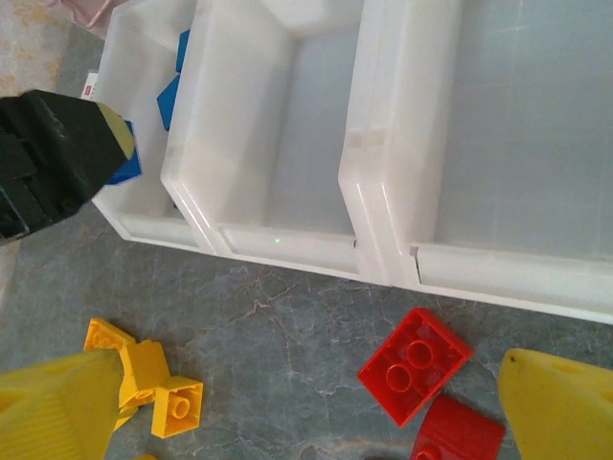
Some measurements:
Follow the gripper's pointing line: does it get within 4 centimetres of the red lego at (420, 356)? Nope
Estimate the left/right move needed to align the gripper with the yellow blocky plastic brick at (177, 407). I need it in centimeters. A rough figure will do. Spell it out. Ten centimetres left
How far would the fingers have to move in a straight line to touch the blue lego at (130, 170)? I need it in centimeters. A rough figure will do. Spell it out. Twenty centimetres
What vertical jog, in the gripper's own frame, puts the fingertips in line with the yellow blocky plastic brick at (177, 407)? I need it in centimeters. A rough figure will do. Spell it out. Sixteen centimetres down
